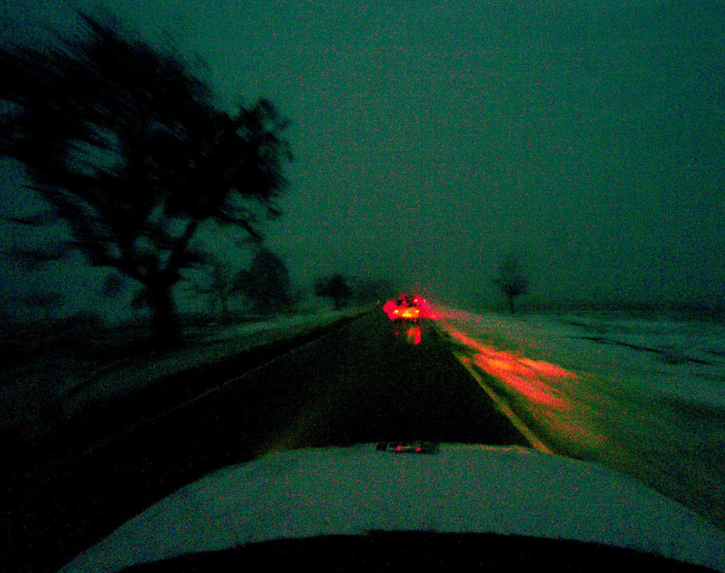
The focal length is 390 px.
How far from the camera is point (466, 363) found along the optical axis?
331 inches

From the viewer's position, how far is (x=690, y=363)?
28.1 feet

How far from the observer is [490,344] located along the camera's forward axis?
10844mm

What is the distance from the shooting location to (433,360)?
29.7 feet

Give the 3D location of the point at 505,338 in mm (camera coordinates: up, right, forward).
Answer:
(-1928, 5520, 14293)

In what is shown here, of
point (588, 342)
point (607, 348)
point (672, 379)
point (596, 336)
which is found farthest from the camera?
point (596, 336)

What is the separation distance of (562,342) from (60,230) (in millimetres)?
15624

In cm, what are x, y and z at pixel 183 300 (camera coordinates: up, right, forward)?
(-48, -582, 1375)

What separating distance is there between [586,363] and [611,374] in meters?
1.25

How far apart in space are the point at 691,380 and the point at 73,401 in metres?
9.67

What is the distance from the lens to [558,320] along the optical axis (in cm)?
2474

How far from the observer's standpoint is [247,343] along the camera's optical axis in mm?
12597

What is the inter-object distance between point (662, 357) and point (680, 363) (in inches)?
34.4

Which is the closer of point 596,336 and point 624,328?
point 596,336

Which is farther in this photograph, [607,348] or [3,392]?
[607,348]

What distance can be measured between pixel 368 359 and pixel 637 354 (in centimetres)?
717

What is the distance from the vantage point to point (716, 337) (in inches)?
622

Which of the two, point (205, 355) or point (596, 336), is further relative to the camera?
point (596, 336)

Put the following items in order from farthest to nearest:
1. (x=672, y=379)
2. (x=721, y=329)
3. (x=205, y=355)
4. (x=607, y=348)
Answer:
(x=721, y=329) → (x=607, y=348) → (x=205, y=355) → (x=672, y=379)

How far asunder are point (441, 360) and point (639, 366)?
423 cm

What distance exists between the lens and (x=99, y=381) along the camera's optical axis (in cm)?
770

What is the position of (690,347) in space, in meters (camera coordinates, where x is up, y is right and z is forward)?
(-1.97, 10.80, 11.72)

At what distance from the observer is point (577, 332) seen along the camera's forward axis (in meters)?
18.1
